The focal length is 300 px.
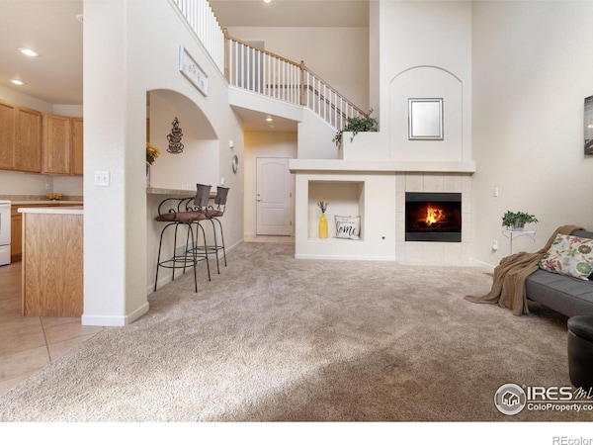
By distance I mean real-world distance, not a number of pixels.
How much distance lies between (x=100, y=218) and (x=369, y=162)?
399 centimetres

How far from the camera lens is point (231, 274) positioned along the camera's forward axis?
159 inches

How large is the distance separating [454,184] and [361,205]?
63.2 inches

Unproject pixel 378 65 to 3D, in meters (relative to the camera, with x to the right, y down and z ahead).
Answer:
(1.50, -2.86, 5.41)

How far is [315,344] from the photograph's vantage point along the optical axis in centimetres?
205

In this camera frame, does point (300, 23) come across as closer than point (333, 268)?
No

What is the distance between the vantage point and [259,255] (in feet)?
17.7

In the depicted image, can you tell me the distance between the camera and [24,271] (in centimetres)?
255

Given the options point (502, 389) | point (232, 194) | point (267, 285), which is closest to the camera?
point (502, 389)

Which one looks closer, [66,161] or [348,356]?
[348,356]

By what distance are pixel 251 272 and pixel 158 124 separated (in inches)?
118

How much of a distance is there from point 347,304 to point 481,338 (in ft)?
3.72

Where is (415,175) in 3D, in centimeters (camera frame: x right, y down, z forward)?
(207, -81, 512)

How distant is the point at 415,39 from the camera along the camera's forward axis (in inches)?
203

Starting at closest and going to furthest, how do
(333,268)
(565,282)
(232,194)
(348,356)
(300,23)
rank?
(348,356) < (565,282) < (333,268) < (232,194) < (300,23)

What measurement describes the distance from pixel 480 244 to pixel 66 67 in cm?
714

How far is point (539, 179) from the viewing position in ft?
11.6

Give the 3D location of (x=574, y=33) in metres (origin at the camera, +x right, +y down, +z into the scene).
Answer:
(2.86, -1.94, 3.02)

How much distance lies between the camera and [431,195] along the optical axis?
513cm

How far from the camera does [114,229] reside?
93.1 inches

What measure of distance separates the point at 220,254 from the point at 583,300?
182 inches

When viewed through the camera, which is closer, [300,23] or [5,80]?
[5,80]

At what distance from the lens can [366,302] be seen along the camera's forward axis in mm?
2953
